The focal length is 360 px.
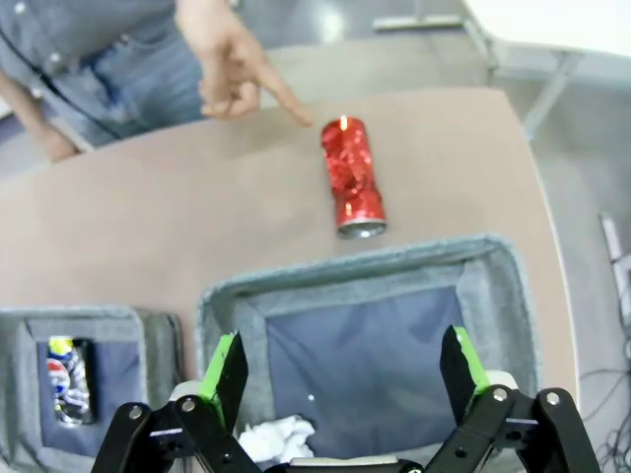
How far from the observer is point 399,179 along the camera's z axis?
1.335 feet

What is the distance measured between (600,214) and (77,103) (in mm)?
1749

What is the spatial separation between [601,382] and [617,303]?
0.328 m

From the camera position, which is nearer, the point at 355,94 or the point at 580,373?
the point at 580,373

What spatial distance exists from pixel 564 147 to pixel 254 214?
4.980 ft

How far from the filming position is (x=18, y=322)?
1.241 feet

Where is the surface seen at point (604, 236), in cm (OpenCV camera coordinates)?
(120.5, -3.2, 116.2)

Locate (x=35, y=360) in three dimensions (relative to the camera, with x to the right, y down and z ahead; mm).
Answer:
(-392, 162, 377)

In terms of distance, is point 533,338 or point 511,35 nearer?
point 533,338

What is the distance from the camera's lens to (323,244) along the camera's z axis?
39.3cm

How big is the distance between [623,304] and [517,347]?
1.277 meters

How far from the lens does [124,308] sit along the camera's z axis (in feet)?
1.017

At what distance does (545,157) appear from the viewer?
128.9cm

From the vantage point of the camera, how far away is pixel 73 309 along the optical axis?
0.315 meters

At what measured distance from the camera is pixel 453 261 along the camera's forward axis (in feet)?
1.135

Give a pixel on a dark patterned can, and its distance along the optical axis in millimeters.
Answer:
(68, 378), 326 millimeters

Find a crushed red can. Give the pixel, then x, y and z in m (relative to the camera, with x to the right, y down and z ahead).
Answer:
(352,177), at (0.037, -0.067, 0.361)

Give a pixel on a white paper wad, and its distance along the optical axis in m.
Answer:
[277,438], 0.303 m

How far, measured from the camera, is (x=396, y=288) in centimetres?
36.2

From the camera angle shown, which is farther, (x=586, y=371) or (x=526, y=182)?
(x=586, y=371)
